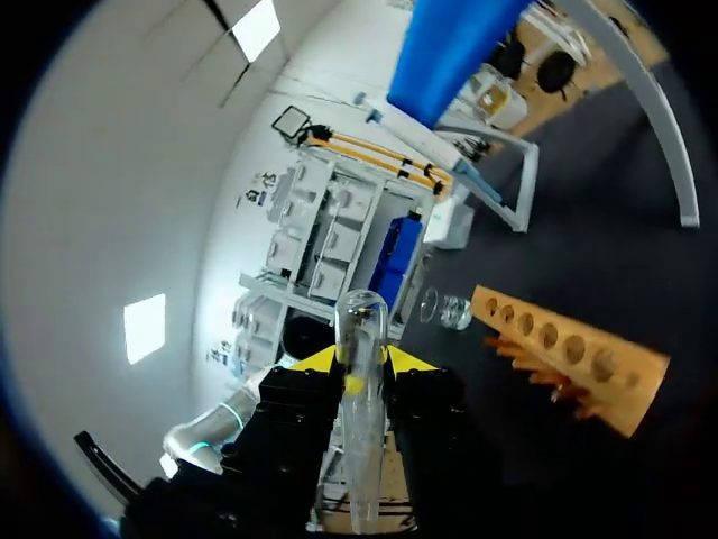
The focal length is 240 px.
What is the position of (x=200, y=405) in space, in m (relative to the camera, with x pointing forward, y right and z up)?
(2.487, -2.523, -2.210)

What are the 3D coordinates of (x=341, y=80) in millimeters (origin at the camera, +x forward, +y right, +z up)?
(2190, -263, 2160)

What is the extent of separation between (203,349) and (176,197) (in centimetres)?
194.4

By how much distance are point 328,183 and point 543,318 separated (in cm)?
178.1

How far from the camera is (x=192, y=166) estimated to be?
1.625 metres

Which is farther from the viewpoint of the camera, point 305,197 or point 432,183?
point 305,197

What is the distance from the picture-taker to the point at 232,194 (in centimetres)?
225.9

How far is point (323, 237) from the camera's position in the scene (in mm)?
2218

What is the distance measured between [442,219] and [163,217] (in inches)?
85.25

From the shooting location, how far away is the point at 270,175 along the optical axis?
7.418ft

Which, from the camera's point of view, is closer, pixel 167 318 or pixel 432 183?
pixel 432 183

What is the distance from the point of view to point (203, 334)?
2.382 meters

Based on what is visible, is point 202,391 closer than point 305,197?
No

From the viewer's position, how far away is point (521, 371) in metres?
0.227

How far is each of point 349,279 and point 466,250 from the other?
1.385 metres

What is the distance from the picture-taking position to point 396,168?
1.632 meters

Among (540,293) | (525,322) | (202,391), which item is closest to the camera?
(525,322)

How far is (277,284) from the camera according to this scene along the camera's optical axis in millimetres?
2064

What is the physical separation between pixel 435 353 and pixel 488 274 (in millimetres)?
213

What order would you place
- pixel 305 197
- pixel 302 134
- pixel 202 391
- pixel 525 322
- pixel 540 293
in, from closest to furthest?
pixel 525 322 → pixel 540 293 → pixel 302 134 → pixel 305 197 → pixel 202 391

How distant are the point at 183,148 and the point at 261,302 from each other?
1589mm

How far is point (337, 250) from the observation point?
5.720ft

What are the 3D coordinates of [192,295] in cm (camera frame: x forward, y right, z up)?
(228.5, -206.2, -40.0)
